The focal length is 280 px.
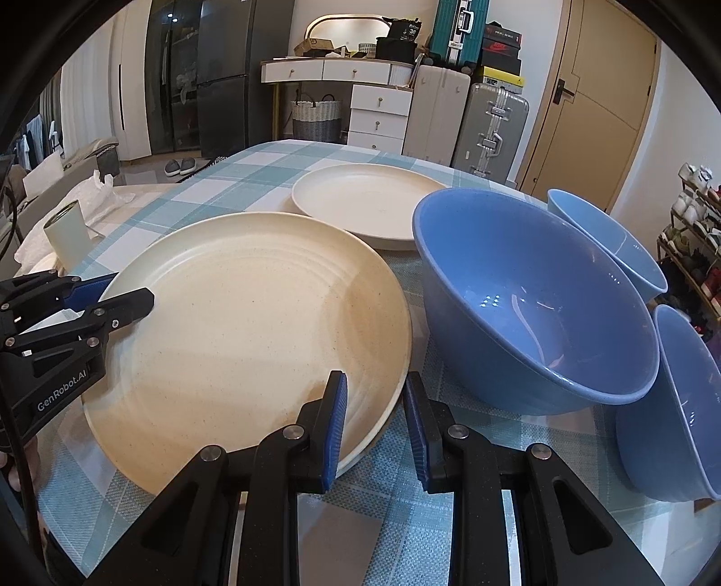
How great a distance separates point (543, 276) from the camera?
0.208m

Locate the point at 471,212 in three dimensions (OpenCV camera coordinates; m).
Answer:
(0.074, -0.077, 0.194)

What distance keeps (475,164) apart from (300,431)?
6.369ft

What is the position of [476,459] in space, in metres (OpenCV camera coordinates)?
(0.027, 0.039, 0.062)

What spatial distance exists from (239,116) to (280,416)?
7.625 feet

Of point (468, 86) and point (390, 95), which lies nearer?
point (468, 86)

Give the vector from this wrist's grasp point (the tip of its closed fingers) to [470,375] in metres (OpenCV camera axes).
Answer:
(0.048, -0.004, 0.004)

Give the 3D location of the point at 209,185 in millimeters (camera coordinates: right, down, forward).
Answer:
(-278, -213, 369)

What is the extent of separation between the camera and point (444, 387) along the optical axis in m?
0.181

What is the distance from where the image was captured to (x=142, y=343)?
14.1 centimetres

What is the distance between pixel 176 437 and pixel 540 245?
0.968ft

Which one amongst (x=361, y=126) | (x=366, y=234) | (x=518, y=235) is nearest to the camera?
(x=518, y=235)

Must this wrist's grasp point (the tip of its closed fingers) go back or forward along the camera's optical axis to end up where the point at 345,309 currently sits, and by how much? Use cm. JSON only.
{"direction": "forward", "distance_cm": 5.6}

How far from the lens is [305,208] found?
0.990ft

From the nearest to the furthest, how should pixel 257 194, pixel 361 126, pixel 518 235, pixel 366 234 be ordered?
pixel 518 235 → pixel 366 234 → pixel 257 194 → pixel 361 126

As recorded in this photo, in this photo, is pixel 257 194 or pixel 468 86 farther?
pixel 468 86

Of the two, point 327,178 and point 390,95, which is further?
point 390,95

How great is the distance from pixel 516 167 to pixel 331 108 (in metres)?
1.614

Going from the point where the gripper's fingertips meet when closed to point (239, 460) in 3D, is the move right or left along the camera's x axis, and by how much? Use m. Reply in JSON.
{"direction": "left", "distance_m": 0.040}

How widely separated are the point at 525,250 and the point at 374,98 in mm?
1800

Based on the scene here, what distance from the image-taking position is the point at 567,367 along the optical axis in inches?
6.91

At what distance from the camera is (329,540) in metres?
0.107

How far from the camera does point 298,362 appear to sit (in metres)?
0.165

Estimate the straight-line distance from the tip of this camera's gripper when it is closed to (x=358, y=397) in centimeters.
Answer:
1.8

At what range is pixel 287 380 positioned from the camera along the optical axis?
0.156 meters

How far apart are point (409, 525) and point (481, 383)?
0.089 metres

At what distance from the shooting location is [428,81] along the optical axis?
1.240 metres
